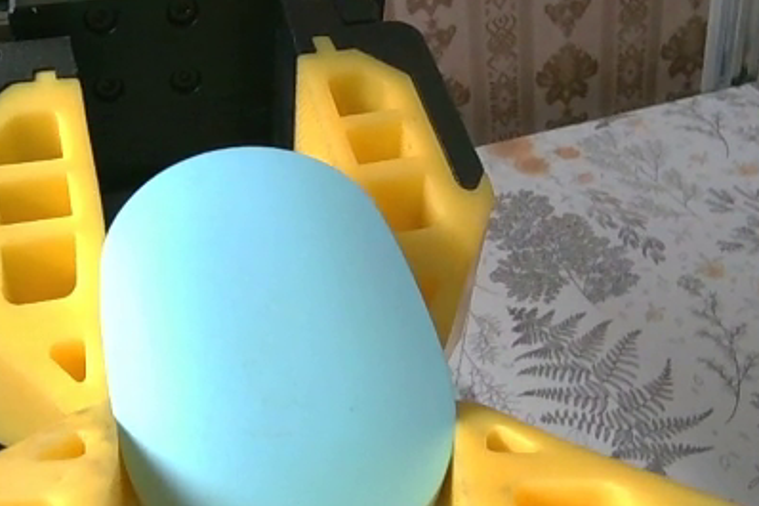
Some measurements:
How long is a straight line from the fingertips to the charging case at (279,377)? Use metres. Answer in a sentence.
The gap between the jaw tips and the charging case at (279,377) is about 0.016 m.
